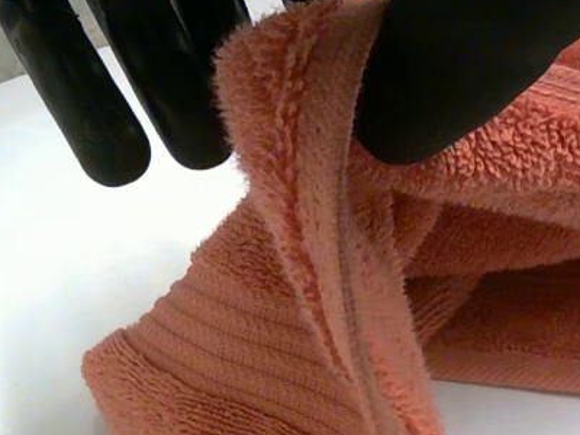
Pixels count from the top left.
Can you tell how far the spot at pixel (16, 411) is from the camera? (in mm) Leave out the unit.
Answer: 226
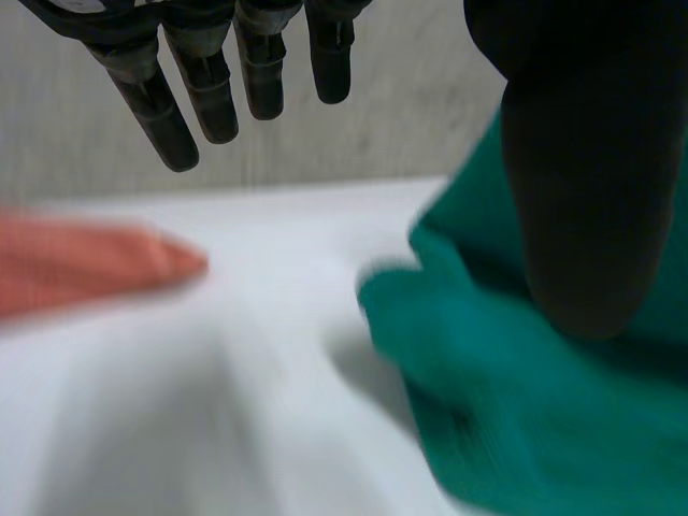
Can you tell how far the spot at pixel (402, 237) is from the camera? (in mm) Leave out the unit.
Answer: 491
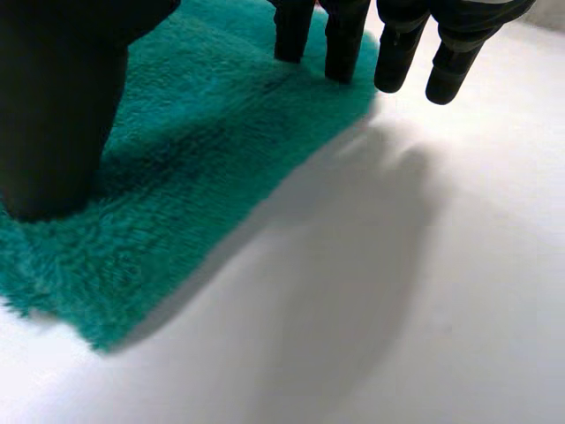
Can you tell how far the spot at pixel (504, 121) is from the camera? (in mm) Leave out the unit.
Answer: 231
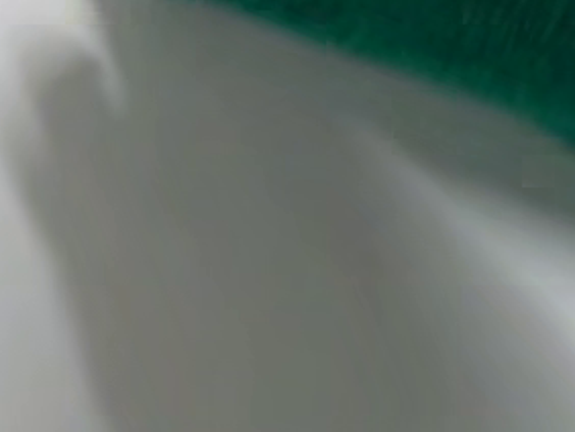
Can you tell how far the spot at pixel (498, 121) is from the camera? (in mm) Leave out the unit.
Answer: 148
